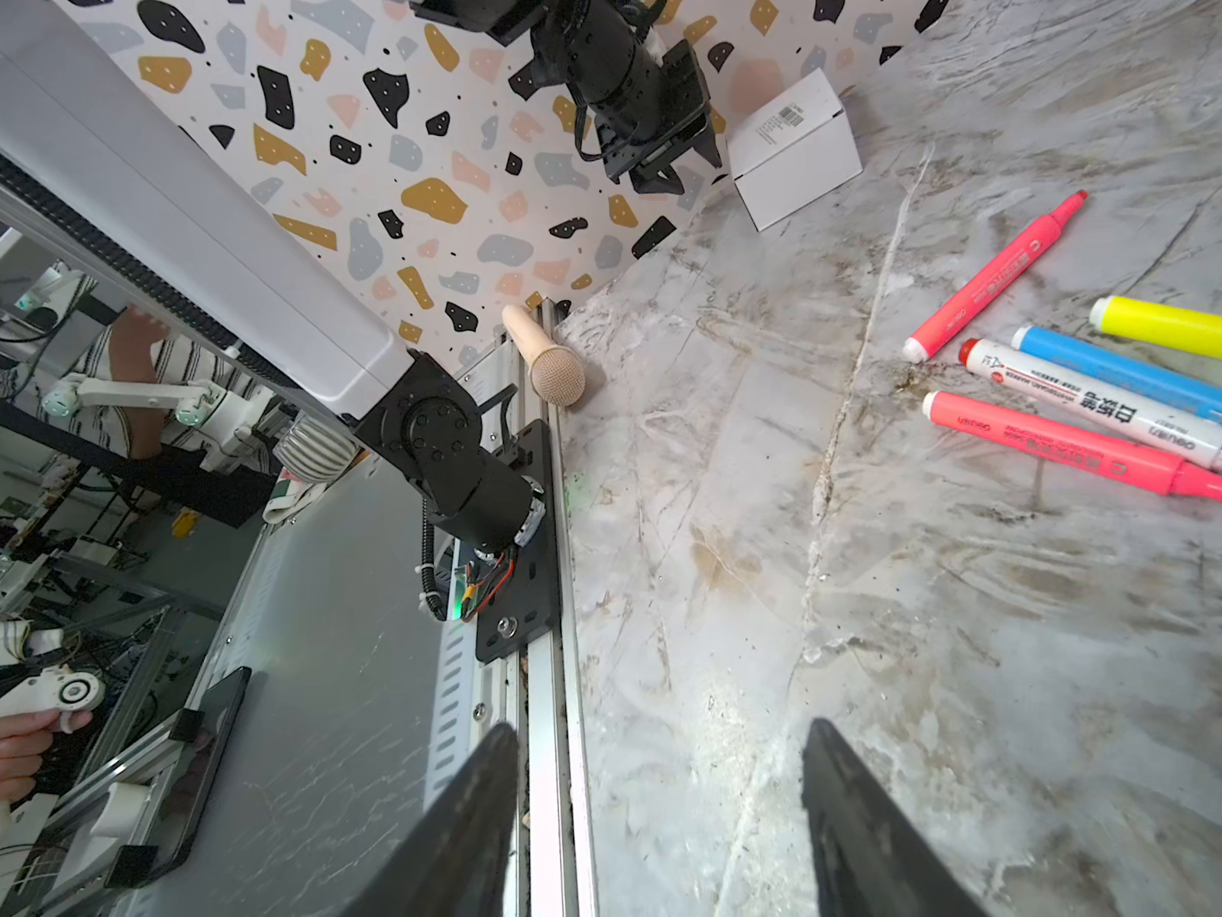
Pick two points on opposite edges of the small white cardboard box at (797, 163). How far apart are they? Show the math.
Physical size ≈ 9.3 cm
Edges: (764, 105), (817, 197)
Size in pixels = √((817 − 764)² + (197 − 105)²) = 106 px
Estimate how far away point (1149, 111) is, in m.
0.29
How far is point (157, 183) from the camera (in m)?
0.23
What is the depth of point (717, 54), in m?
0.51
